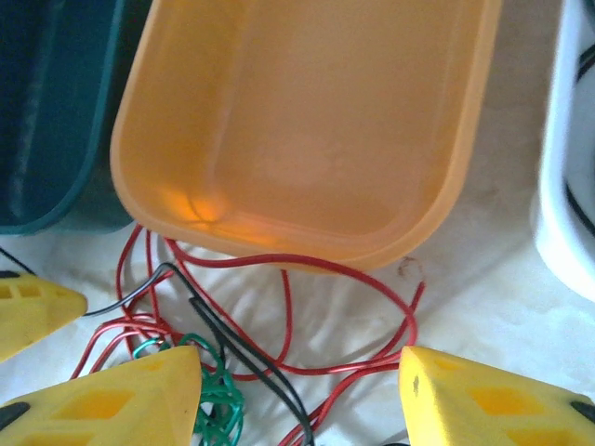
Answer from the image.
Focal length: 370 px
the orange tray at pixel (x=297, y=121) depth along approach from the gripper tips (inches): 6.3
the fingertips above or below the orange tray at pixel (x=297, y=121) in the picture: below
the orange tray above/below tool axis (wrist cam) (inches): up 1.3
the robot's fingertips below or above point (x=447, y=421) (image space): above
